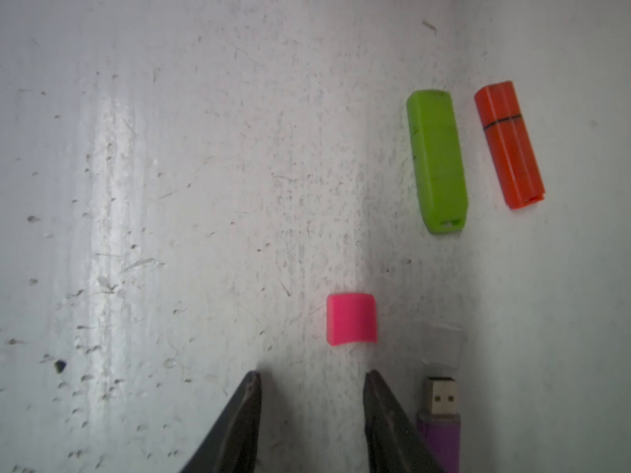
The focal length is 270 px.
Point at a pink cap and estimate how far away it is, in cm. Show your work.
Location: (351, 318)
Edge pixels: (326, 319), (376, 319)
Apparent span = 376 - 326 = 50 px
Actual span ≈ 1.9 cm
Distance = focal length * actual span / apparent span = 270 * 1.9 / 50 = 10.3 cm
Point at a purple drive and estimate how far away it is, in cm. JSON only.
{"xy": [439, 434], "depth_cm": 10.5}
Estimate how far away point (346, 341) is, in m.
0.099
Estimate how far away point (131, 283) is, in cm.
9.3
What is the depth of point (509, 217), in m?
0.129
